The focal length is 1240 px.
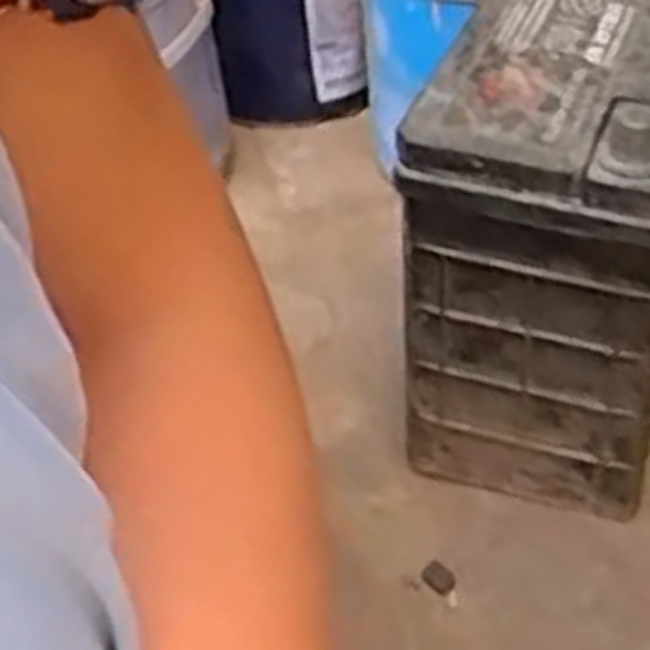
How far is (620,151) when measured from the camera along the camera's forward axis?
48.1 centimetres

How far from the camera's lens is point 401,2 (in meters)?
0.720

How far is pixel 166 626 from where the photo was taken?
27.2cm

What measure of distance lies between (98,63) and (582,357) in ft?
1.109

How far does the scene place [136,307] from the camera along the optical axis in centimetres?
28.4

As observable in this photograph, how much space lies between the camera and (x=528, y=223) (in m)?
0.501

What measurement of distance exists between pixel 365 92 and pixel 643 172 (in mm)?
409

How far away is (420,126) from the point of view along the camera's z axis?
0.513 metres

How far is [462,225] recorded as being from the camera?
1.696 ft

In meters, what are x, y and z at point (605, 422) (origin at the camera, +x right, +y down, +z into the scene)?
(0.128, 0.045, 0.560)

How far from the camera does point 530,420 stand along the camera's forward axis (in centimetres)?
57.8

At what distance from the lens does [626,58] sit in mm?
543

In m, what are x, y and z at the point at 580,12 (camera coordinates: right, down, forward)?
(0.122, -0.149, 0.575)

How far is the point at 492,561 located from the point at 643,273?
0.176 m

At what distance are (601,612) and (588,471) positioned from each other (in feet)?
0.213

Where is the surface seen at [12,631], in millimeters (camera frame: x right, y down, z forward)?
(-51, 51, 216)

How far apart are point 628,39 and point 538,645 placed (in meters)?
0.280

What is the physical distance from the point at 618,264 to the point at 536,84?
9.0cm
